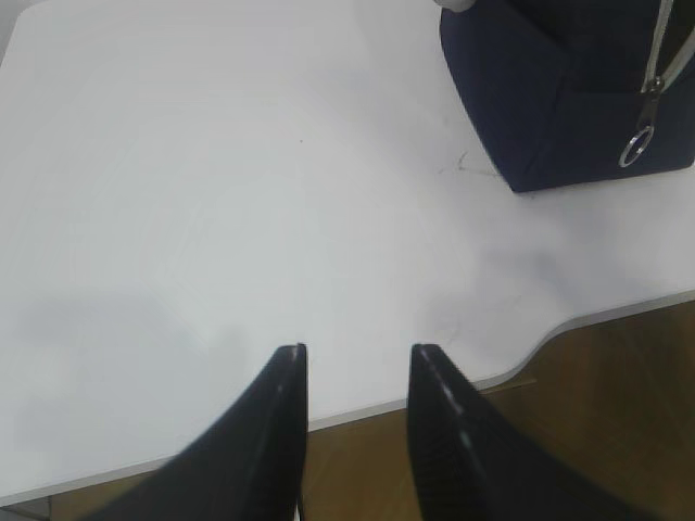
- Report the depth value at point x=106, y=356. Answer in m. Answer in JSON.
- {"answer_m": 0.377}
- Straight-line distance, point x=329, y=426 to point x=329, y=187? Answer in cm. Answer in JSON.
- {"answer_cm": 19.3}
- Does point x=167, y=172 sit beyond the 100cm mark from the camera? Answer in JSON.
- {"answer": false}
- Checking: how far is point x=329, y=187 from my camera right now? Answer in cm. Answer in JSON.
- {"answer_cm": 44.2}
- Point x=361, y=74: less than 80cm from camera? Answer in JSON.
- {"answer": true}
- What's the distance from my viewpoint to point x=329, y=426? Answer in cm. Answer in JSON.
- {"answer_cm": 33.5}
